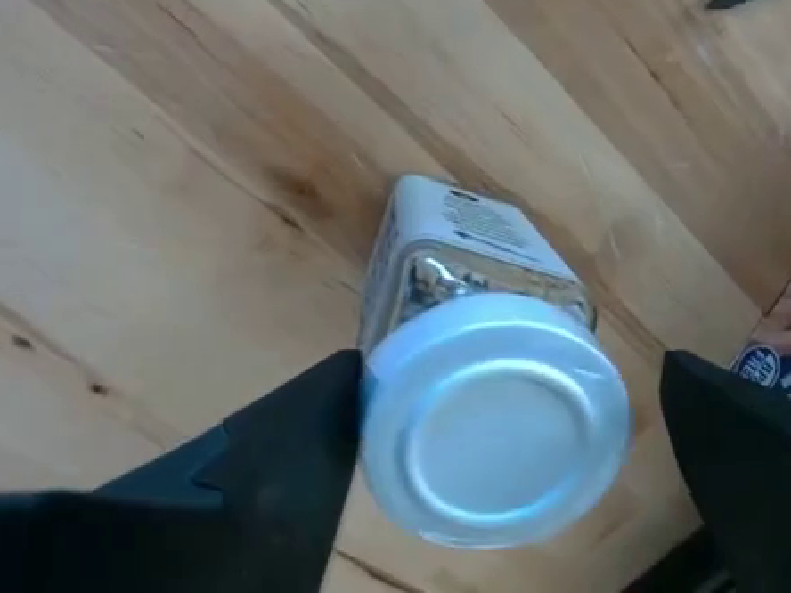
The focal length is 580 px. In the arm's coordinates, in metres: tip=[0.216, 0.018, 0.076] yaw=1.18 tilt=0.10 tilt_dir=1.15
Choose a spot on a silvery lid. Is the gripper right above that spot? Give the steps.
Silvery lid: at (496, 424)
Where the gripper would land: (517, 374)
Gap right in the image: about -0.007 m
Gap up in the image: about 0.001 m
Image right, in the arm's axes = (cos(yaw), sin(yaw)) = (cos(1.18), sin(1.18)) = (0.381, 0.925)
Image up, in the arm's axes = (-sin(yaw), cos(yaw)) = (-0.925, 0.381)
Move = gap right * image right + gap up * image up = -0.007 * (0.381, 0.925) + 0.001 * (-0.925, 0.381) = (-0.004, -0.006) m
New position = tip + move = (0.216, 0.018) + (-0.004, -0.006) = (0.212, 0.012) m
Distance to move = sqrt((-0.004)^2 + (-0.006)^2) = 0.007 m
Lined up (within 0.02 m)? 0.007 < 0.02, so yes
